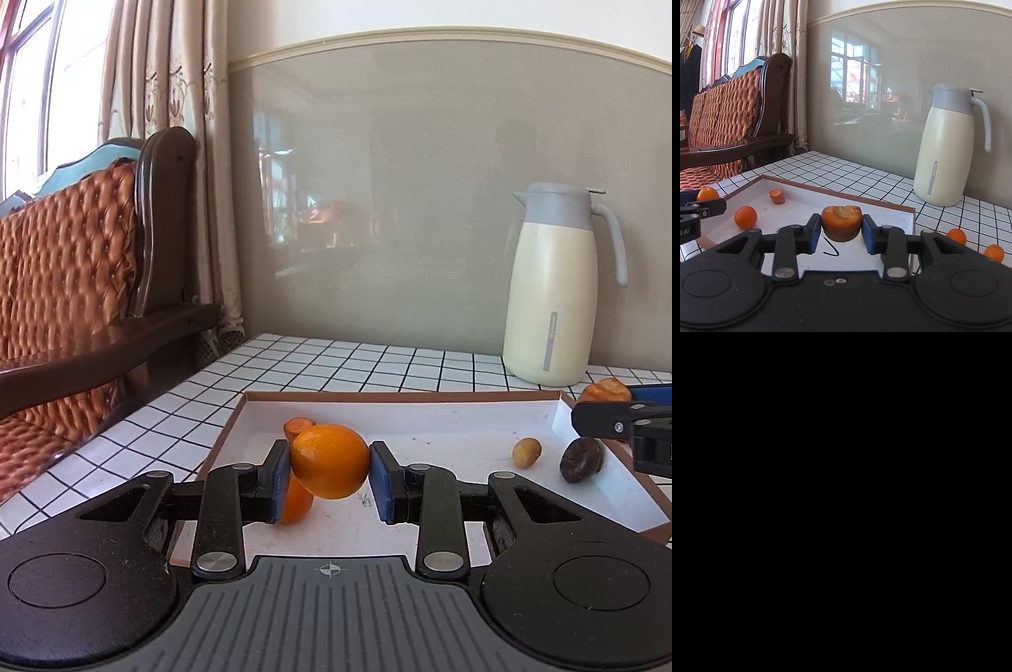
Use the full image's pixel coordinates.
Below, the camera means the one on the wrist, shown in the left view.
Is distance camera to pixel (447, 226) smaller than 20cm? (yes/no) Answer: No
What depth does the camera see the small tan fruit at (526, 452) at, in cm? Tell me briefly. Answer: I'd say 30.5cm.
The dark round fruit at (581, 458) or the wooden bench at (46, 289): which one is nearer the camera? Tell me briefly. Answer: The dark round fruit is nearer the lens.
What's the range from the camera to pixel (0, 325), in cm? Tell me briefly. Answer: I'd say 74.5cm.
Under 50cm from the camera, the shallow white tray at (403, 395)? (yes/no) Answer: Yes
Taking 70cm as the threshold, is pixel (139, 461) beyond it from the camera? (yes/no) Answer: No
